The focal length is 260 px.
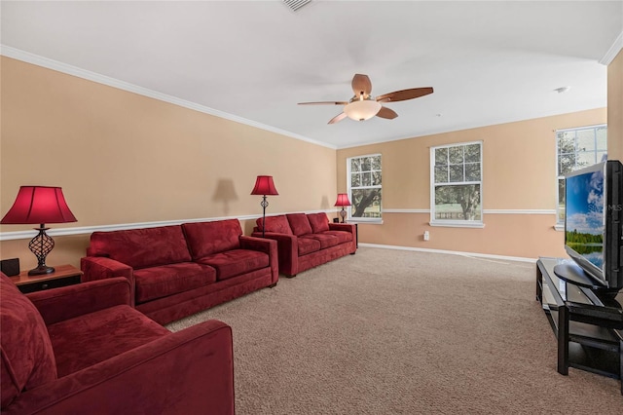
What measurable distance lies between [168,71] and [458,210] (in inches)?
203

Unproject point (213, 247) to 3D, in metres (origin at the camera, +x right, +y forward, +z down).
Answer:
(-1.23, 3.30, 0.51)

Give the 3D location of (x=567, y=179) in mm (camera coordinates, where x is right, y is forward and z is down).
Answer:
(2416, 2473, -262)

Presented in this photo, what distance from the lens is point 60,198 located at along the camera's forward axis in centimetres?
213

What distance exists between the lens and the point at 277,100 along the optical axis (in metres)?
3.54

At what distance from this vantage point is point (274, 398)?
4.87 feet

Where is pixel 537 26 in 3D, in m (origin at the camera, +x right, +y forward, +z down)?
(1.83, 2.11, -1.46)

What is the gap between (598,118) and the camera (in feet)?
12.7

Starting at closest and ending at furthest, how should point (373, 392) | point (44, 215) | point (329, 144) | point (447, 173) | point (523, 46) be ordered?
1. point (373, 392)
2. point (44, 215)
3. point (523, 46)
4. point (447, 173)
5. point (329, 144)

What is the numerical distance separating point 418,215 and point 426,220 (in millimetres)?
196

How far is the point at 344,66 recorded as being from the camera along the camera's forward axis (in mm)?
2633

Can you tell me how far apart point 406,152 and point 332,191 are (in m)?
1.93

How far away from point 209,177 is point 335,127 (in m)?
2.41

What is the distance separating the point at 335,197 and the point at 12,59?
5504 mm

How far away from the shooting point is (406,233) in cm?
557

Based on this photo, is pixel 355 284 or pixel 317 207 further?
pixel 317 207

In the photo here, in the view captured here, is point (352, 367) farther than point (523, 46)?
No

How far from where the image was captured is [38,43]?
7.27 feet

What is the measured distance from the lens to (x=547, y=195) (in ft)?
13.8

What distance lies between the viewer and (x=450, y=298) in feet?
9.48

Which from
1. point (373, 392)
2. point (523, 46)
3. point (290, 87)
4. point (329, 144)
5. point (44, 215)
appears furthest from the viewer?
point (329, 144)

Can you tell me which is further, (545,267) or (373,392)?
(545,267)

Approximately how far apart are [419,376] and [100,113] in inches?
149
